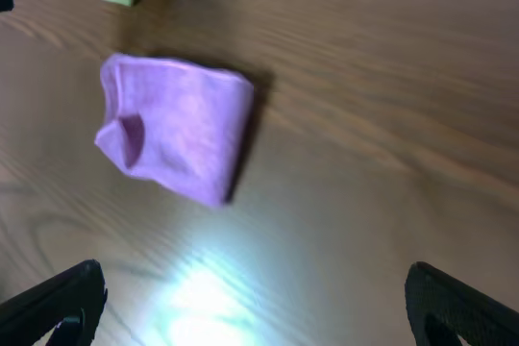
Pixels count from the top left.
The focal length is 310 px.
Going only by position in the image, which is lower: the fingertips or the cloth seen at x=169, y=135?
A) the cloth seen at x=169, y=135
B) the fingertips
B)
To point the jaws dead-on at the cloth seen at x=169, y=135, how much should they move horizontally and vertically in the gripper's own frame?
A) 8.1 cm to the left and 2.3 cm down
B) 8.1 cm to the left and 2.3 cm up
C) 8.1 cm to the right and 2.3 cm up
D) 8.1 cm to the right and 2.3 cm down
A)
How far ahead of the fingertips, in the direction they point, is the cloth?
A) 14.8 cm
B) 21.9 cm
B)
